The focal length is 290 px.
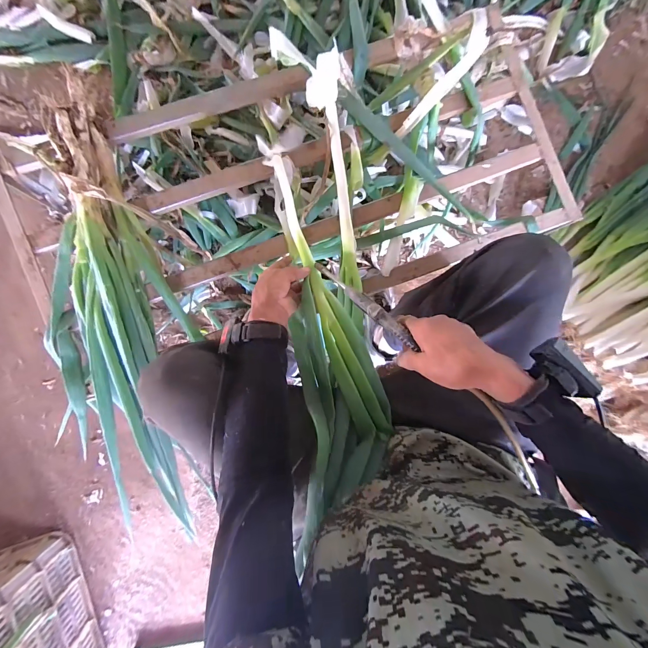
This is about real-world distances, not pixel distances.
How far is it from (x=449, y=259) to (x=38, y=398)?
1252 mm

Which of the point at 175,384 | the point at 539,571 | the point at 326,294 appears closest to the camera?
the point at 539,571

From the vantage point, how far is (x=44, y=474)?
2.721ft

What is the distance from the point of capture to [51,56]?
2.881 feet

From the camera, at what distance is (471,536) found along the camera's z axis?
0.25 meters

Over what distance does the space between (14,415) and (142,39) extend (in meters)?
1.20

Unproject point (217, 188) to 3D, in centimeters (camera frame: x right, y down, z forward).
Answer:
(-24.3, -31.1, 65.8)

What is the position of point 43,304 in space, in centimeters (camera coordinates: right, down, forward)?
(-61.3, -4.3, 62.7)

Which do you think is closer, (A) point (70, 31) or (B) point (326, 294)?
(B) point (326, 294)

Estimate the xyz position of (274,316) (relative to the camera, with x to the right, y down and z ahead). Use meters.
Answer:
(-0.077, -0.012, 0.449)

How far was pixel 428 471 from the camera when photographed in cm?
42.3

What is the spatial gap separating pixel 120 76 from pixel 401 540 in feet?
4.32

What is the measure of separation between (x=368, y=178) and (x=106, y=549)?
1.33 meters

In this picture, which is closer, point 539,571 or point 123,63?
point 539,571

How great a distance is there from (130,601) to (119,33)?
66.79 inches

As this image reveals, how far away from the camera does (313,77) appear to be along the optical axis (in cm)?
62.7

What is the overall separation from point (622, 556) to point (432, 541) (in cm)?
13.2

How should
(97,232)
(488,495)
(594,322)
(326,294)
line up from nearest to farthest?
(488,495) → (326,294) → (97,232) → (594,322)

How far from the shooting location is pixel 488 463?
409 millimetres

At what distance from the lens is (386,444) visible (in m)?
0.45

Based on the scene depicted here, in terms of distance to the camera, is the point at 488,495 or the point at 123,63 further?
the point at 123,63

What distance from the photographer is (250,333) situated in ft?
1.39

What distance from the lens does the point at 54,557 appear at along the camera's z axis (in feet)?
2.56
